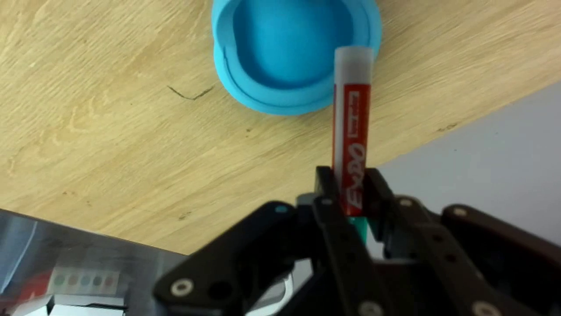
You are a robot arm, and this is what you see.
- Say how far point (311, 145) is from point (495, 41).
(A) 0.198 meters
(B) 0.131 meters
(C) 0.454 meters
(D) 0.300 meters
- A
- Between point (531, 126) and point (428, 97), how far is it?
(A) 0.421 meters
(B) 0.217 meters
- B
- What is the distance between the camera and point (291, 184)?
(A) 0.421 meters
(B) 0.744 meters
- A
